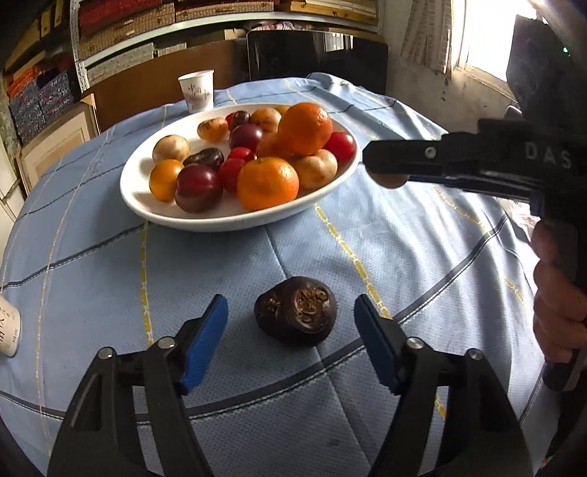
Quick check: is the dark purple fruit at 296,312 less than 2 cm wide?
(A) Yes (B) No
(B) No

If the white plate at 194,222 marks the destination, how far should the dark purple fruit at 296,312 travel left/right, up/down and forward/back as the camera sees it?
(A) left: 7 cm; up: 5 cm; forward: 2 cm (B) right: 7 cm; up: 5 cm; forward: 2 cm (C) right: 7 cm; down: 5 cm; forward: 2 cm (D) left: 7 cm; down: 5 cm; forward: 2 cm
(A) left: 7 cm; up: 5 cm; forward: 2 cm

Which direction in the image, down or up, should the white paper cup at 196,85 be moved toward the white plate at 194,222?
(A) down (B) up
(A) down

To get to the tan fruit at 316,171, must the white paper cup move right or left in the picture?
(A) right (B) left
(A) right

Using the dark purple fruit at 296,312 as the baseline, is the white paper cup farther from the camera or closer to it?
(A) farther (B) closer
(A) farther

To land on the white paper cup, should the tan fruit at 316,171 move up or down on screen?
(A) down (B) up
(B) up

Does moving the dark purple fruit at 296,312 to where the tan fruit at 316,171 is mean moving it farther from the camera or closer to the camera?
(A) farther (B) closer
(A) farther

